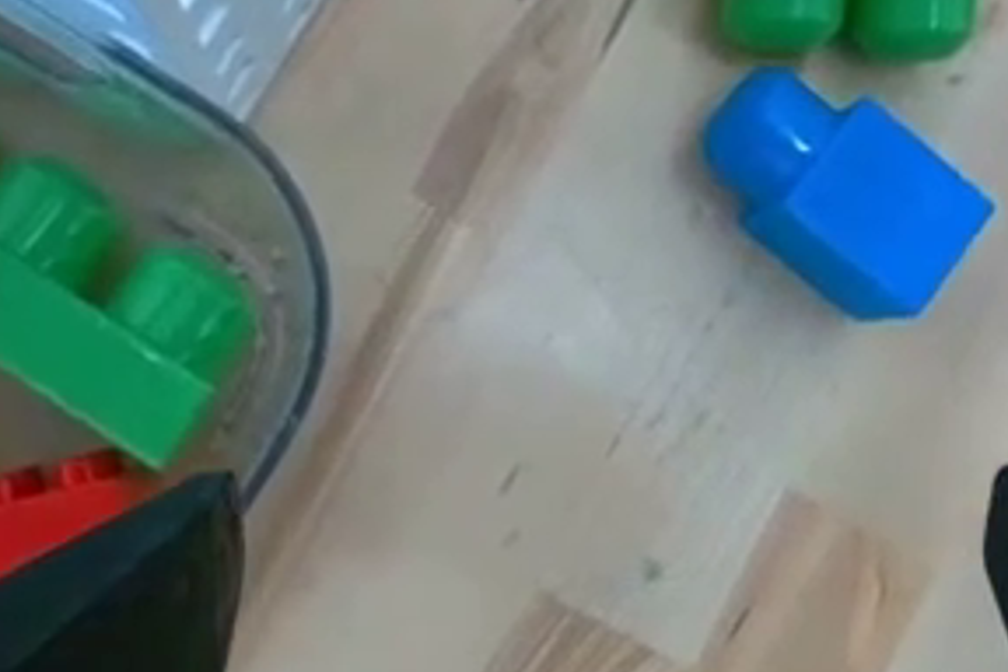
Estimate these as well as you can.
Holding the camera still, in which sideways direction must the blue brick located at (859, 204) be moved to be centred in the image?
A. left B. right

A. left

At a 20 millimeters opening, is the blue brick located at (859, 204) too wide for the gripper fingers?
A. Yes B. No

A. Yes

